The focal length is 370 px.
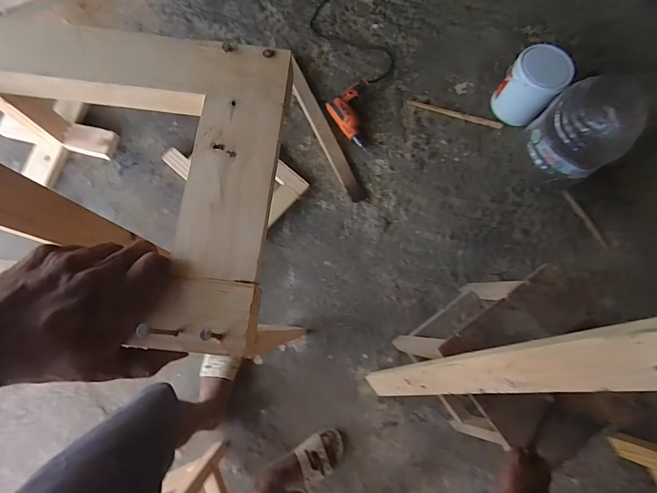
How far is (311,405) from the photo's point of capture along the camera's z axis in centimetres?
113.5

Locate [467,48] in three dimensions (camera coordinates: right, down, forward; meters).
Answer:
(0.547, -0.780, 1.471)

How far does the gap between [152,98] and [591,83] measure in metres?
1.174

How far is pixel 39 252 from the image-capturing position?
9.86 inches

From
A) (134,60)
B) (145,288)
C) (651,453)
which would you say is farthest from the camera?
(651,453)

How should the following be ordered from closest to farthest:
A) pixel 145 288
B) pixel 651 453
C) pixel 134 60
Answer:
pixel 145 288 < pixel 134 60 < pixel 651 453

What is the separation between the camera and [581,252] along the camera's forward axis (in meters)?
1.255

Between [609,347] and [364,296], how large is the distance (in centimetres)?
83.6

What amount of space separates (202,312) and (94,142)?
51.27 inches

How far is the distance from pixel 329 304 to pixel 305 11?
116.8 cm

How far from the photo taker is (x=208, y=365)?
109.6cm

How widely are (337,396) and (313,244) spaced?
487 millimetres

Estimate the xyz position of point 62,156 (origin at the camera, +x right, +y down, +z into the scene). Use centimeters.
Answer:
(-91.6, -30.8, 128.9)

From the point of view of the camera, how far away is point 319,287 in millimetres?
1223

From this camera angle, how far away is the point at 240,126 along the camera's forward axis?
0.311 m

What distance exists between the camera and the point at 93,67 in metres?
0.332

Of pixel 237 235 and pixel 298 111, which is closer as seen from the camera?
pixel 237 235

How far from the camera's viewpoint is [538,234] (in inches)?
48.47

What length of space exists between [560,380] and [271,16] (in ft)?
5.167

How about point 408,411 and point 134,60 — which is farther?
point 408,411

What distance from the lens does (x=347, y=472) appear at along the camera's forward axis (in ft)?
3.625

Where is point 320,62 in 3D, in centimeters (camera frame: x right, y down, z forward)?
(-3.0, -70.2, 142.7)

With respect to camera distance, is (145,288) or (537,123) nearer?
(145,288)
